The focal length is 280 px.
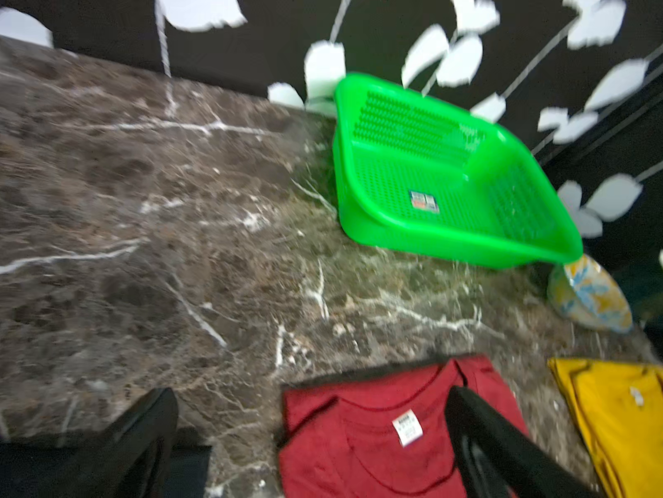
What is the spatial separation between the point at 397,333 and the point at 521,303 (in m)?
0.261

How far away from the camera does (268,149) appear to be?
422 millimetres

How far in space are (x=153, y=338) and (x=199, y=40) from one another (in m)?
0.386

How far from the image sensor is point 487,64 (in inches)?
20.30

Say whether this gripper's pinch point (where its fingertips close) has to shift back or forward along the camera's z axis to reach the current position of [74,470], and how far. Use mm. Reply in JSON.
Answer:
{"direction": "back", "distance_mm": 38}

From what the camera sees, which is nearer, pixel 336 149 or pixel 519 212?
pixel 336 149

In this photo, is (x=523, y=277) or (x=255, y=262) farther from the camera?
(x=523, y=277)

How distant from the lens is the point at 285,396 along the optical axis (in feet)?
0.840

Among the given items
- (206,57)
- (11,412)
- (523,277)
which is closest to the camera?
(11,412)

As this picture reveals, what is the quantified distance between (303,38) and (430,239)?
1.097ft

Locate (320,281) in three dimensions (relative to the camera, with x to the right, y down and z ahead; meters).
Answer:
(-0.015, 0.037, 0.343)

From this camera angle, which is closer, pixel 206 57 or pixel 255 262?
pixel 255 262

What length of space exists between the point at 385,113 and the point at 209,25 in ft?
0.943

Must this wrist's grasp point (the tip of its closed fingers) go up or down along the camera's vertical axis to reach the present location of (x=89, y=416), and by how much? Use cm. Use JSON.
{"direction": "down", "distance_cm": 7.2}

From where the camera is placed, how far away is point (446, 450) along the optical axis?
0.946ft

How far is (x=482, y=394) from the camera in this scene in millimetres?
337

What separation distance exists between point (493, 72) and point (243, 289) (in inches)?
22.49

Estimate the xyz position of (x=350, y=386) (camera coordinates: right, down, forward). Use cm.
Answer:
(1.7, 12.6, 27.8)

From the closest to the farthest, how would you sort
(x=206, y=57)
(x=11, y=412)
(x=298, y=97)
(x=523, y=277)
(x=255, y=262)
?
(x=11, y=412) < (x=255, y=262) < (x=206, y=57) < (x=298, y=97) < (x=523, y=277)

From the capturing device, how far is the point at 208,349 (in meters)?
0.258

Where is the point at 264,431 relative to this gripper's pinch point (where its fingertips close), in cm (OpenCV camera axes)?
(-5.3, 10.2, 15.0)

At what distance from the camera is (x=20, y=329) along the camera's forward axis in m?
0.207

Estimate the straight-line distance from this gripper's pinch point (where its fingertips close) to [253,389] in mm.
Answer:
190

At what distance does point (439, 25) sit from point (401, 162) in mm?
201

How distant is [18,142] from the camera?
0.899ft

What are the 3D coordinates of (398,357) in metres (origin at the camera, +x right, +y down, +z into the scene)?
(0.076, 0.118, 0.337)

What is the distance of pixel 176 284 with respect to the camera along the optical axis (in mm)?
272
